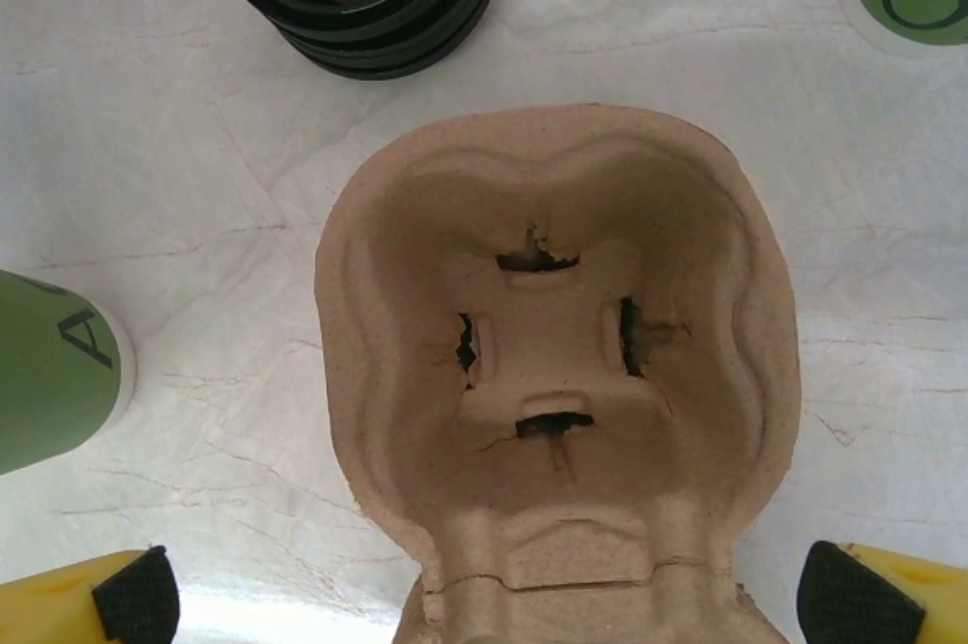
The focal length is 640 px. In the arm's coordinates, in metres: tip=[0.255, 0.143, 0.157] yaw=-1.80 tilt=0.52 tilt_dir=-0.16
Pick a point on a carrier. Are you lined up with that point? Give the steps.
Carrier: pixel (556, 355)
Where the gripper would land: (495, 505)
Offset right in the picture ≈ 0.017 m
Offset up in the picture ≈ 0.036 m
Picture right, in the arm's axes = (cos(yaw), sin(yaw)) = (cos(-1.80), sin(-1.80)) = (-0.227, -0.974)
Picture up, in the arm's axes = (-sin(yaw), cos(yaw)) = (0.974, -0.227)
Move = offset right × picture right + offset up × picture up = 0.017 × (-0.227, -0.974) + 0.036 × (0.974, -0.227) = (0.031, -0.025) m
New position = tip + move = (0.255, 0.143) + (0.031, -0.025) = (0.286, 0.118) m
Distance to move = √(0.031² + (-0.025)²) = 0.040 m
Lined up (within 0.02 m)? 0.040 ≥ 0.02, so no
